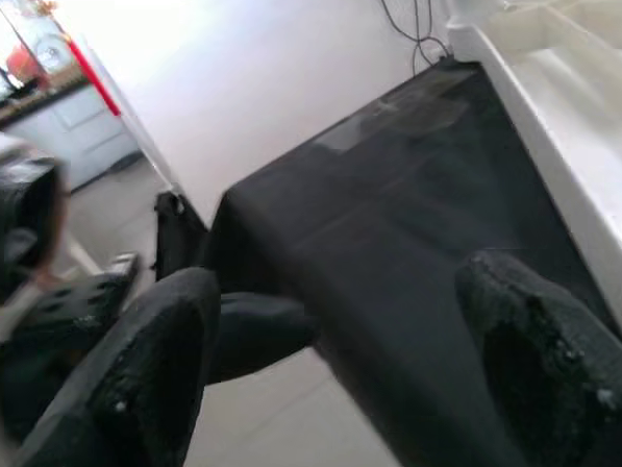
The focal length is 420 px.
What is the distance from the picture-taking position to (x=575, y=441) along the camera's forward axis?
62 millimetres

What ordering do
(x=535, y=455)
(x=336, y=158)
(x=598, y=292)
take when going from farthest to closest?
1. (x=336, y=158)
2. (x=598, y=292)
3. (x=535, y=455)

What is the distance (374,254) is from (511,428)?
167 millimetres

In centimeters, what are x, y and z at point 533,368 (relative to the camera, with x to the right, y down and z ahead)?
(3.7, 2.2, 7.0)

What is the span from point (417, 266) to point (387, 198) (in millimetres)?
76

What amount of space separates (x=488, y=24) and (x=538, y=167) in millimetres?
192

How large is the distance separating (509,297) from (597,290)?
125 mm

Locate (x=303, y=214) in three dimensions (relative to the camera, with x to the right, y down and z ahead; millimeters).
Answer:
(-5, -14, 315)

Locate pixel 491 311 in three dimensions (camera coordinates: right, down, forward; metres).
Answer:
(0.035, 0.015, 0.082)

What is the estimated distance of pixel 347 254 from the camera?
25.0 centimetres

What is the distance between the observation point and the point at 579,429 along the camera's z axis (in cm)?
6.1

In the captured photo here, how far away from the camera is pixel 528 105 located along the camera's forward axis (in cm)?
23.7

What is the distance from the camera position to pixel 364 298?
215 mm

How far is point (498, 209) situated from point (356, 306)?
95 millimetres

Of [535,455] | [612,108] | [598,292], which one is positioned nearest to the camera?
[535,455]

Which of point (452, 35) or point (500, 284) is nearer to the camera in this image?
point (500, 284)

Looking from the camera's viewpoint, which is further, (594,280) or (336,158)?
(336,158)

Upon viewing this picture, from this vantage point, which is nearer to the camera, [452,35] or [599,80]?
[599,80]

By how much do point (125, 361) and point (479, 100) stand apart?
0.341 m

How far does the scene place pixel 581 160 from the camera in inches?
8.86

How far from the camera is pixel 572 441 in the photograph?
63 mm

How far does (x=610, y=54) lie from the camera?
28.6cm

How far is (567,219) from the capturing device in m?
0.204
